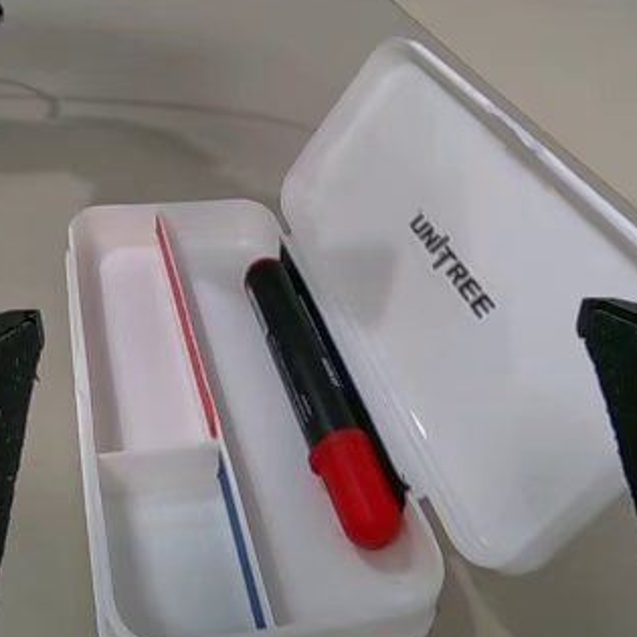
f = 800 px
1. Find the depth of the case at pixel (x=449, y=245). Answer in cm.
Maybe 25.1 cm.
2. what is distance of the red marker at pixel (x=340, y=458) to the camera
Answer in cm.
Approximately 22.4 cm.
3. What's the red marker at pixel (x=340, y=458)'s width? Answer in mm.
It's about 16 mm across.
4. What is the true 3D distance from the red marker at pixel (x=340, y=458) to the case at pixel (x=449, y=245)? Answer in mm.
About 75 mm apart.
